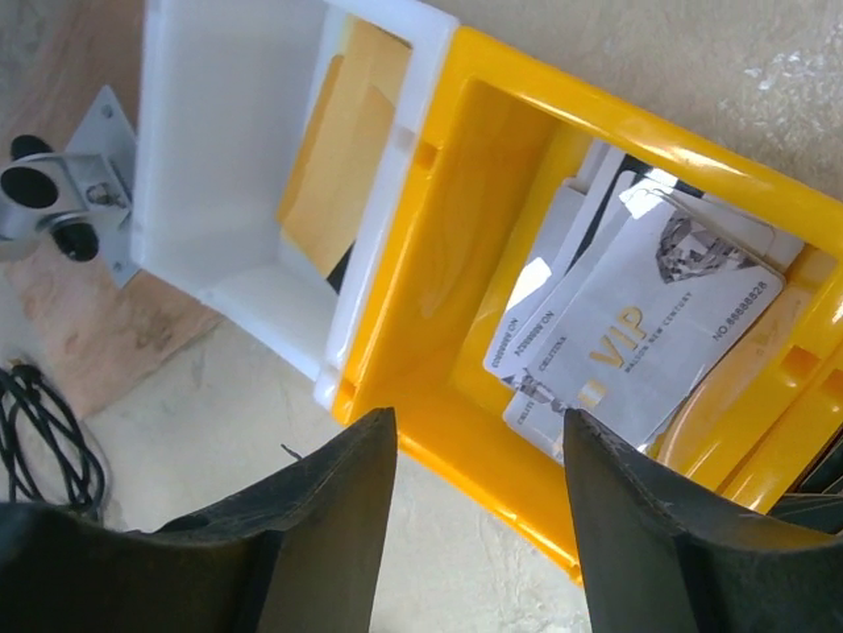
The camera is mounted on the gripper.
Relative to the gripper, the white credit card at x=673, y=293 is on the right.
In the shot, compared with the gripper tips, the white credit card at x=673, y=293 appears higher.
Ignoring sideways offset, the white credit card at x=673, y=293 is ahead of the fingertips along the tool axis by 6 centimetres.
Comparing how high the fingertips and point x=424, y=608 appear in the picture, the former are higher.
